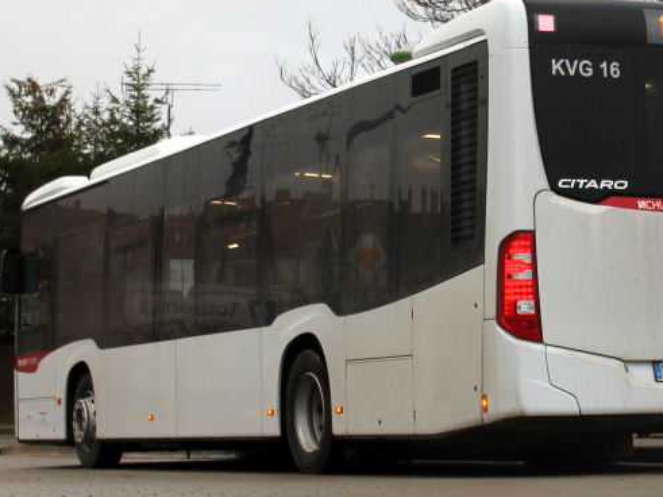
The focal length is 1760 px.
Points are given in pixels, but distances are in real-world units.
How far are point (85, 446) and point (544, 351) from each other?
9.47 metres

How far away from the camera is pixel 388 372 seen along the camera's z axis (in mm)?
13854

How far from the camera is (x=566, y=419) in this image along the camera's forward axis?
41.1ft

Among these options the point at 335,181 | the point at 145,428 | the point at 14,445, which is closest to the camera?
the point at 335,181

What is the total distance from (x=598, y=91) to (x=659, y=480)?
293 cm

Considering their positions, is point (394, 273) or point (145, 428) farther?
point (145, 428)

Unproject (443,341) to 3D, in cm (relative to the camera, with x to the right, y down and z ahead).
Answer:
(83, 68, 1311)

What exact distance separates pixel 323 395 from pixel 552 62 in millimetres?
3844

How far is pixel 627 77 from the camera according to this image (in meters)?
12.9

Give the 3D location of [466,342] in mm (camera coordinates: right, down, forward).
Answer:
(980, 680, 12808)

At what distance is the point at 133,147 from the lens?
1995 inches

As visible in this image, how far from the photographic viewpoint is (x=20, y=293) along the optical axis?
22.4 meters

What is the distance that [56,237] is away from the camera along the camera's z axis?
2186cm

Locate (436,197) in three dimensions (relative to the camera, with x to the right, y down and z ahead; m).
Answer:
(0.79, -0.38, 13.26)

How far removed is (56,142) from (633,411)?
4078cm

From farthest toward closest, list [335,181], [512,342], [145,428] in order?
[145,428] > [335,181] > [512,342]

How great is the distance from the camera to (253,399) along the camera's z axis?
53.7ft

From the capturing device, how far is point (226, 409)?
16.9 m

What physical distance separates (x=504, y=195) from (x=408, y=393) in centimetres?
192

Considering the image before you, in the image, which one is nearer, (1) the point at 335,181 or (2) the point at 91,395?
(1) the point at 335,181

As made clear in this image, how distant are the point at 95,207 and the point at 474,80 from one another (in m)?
8.69

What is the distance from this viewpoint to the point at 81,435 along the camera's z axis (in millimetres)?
20871

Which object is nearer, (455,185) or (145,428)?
(455,185)
